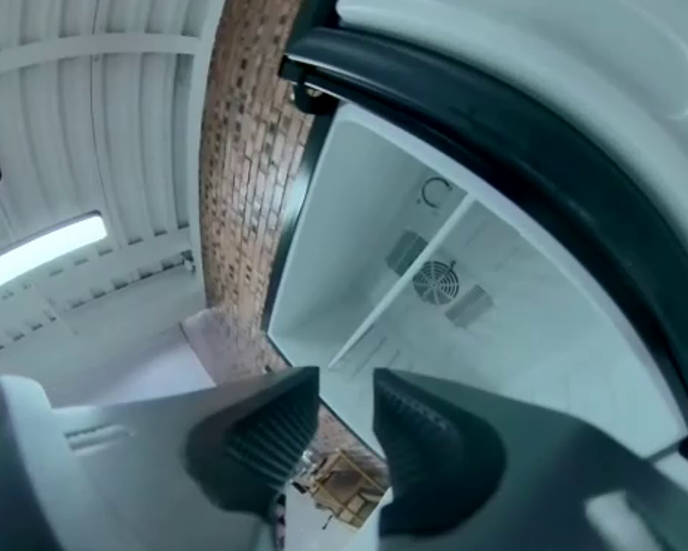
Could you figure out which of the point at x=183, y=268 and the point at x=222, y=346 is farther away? The point at x=222, y=346.
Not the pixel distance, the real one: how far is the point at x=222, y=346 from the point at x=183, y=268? 105 centimeters.
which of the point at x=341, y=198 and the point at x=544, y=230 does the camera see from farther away The point at x=341, y=198.
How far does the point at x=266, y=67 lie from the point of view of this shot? 58 centimeters.
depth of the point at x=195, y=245 170 centimeters.
